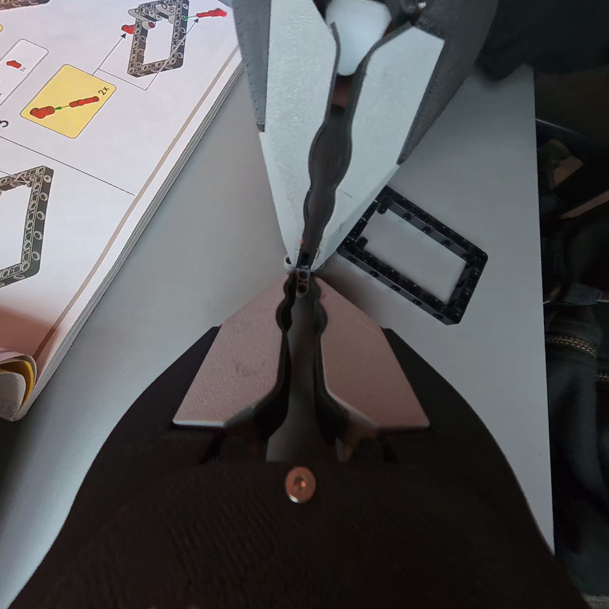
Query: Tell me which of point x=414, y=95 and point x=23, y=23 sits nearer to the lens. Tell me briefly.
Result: Of point x=414, y=95 and point x=23, y=23, the one in front from the camera's view is point x=414, y=95.
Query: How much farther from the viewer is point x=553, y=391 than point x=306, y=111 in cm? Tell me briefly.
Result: The camera's distance to point x=553, y=391 is greater than its distance to point x=306, y=111 by 7 cm.
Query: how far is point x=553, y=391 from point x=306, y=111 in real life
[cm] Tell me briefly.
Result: The real-world distance between point x=306, y=111 and point x=553, y=391 is approximately 22 cm.
